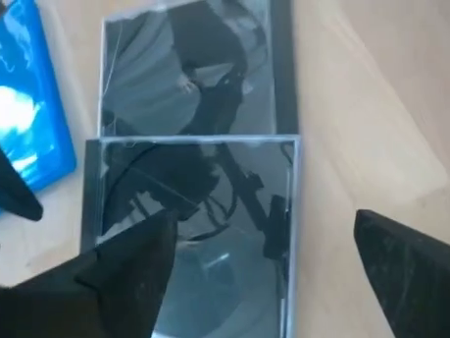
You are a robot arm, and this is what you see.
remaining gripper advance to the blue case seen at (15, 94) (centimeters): 17
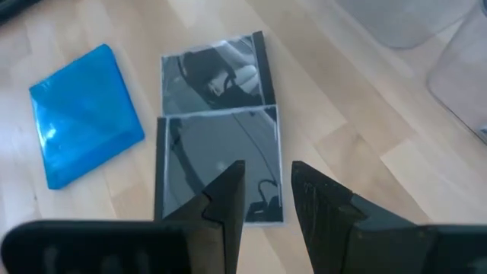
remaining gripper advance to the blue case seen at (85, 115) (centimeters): 22
